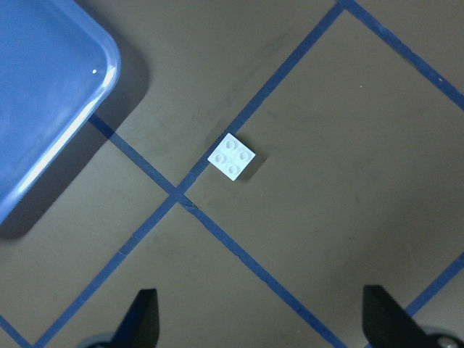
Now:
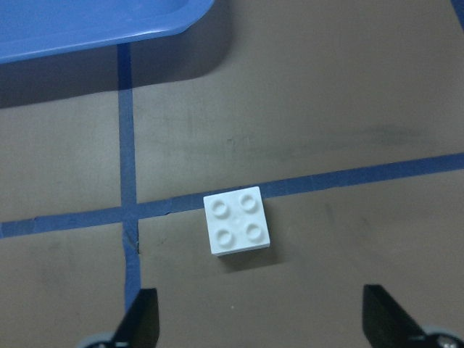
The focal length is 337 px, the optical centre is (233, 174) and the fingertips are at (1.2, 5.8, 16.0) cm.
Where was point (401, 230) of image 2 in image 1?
[311, 95]
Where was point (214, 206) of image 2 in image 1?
[216, 159]
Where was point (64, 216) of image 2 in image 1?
[146, 222]
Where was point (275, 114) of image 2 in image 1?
[204, 83]
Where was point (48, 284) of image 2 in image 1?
[169, 255]
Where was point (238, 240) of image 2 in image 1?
[240, 165]
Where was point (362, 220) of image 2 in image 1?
[290, 105]
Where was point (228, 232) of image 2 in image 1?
[232, 165]
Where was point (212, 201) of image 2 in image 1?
[213, 157]
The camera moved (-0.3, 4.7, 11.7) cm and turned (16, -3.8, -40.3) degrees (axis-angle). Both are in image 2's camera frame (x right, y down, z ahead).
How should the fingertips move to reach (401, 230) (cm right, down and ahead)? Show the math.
In image 1: (311, 95)
Lens distortion: small
Without the rotation = (311, 95) rotated by (-16, 3.8, 40.3) degrees = (334, 260)
Disparity in x = 334 − 401 = -67 px
Pixels from centre = 334 − 233 = 101 px
Depth = (focal length × move right − pixels from centre × move ahead) / disparity = (337 × (-0.3) − 101 × 11.7) / (-67) = (-101.1 − 1181.7) / (-67) = -1282.8 / (-67) = 19.1 cm
Right of the camera = (x − centre x) × depth / focal length = (401 − 233) × 19.1 / 337 = 9.5 cm
Down from the camera = (y − centre y) × depth / focal length = (230 − 174) × 19.1 / 337 = 3.2 cm
From the fingertips = (right, down, depth) − fingertips = (9.5, 3.2, 19.1) − (1.2, 5.8, 16.0) = (8.3, -2.6, 3.1) cm
Between the fingers? no
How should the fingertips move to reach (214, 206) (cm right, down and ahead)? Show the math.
In image 1: (216, 159)
Lens distortion: small
Without the rotation = (216, 159) rotated by (-16, 3.8, 40.3) degrees = (218, 247)
Disparity in y = 247 − 206 = 41 px
Pixels from centre = 247 − 174 = 73 px
Depth = (focal length × move down − pixels from centre × move ahead) / disparity = (337 × 4.7 − 73 × 11.7) / 41 = (1583.9 − 854.1) / 41 = 729.8 / 41 = 17.8 cm
Right of the camera = (x − centre x) × depth / focal length = (214 − 233) × 17.8 / 337 = -1.0 cm
Down from the camera = (y − centre y) × depth / focal length = (206 − 174) × 17.8 / 337 = 1.7 cm
From the fingertips = (right, down, depth) − fingertips = (-1.0, 1.7, 17.8) − (1.2, 5.8, 16.0) = (-2.2, -4.1, 1.8) cm
Between the fingers? no
